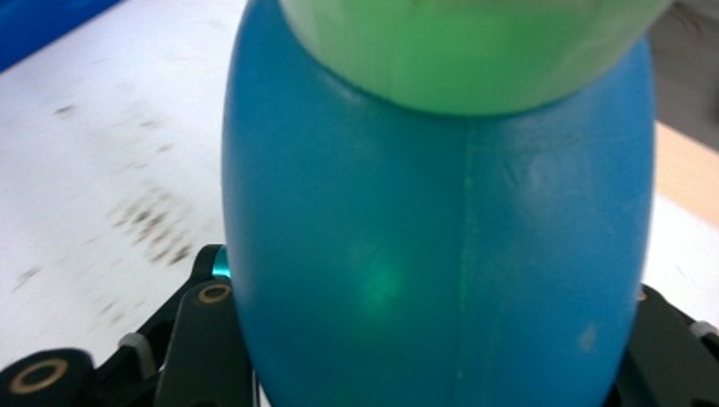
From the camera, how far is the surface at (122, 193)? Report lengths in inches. ~11.2 in
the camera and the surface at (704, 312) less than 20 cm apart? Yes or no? no
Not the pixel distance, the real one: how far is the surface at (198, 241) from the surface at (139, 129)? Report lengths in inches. ~4.7 in
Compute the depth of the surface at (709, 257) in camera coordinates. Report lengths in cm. ~27.1 cm
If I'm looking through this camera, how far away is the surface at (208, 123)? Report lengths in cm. ~31.5 cm
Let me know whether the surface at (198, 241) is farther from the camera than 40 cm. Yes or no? no
